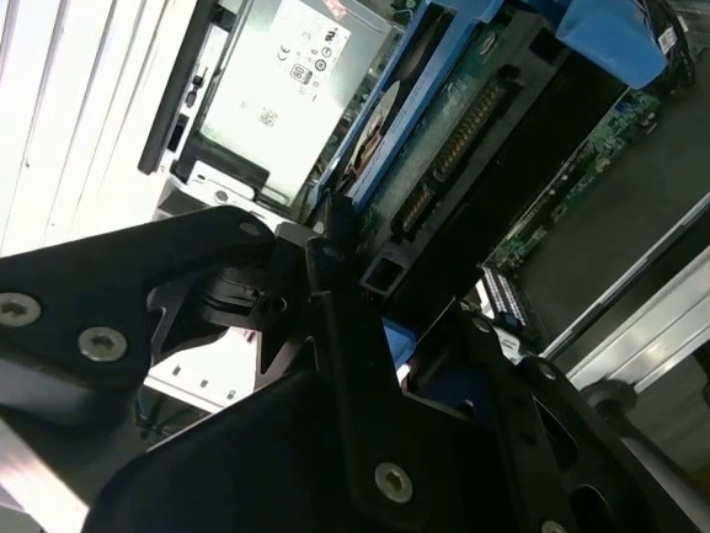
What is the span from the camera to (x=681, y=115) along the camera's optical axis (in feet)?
1.32

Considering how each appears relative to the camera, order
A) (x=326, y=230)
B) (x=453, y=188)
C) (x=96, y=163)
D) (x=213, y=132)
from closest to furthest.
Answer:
(x=453, y=188) → (x=326, y=230) → (x=213, y=132) → (x=96, y=163)

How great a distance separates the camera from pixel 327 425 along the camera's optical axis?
7.2 cm

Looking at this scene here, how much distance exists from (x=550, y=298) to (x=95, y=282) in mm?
414

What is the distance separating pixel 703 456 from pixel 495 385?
252.1cm

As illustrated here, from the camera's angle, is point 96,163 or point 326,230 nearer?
point 326,230

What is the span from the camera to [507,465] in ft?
0.25

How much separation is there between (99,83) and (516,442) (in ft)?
1.66

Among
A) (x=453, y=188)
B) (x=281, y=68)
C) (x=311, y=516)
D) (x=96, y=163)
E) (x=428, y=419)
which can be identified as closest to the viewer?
(x=311, y=516)

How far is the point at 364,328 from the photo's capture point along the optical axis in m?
0.09

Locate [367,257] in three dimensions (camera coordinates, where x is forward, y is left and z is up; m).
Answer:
(0.122, -0.003, 0.002)

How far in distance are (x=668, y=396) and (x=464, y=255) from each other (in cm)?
214.8

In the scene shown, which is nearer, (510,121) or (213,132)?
(510,121)

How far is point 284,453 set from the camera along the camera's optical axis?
0.07 meters

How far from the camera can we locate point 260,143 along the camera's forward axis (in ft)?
1.05

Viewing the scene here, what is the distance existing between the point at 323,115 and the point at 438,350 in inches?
8.85

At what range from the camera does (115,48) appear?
44.1 cm

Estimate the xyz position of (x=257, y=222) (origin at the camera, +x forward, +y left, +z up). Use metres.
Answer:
(0.113, 0.023, 0.010)

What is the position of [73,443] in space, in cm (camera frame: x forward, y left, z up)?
(6.3, 3.7, -2.3)

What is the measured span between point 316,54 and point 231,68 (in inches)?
2.07

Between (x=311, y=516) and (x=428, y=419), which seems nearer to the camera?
(x=311, y=516)

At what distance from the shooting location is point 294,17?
281 mm

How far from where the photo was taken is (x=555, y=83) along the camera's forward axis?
0.10m
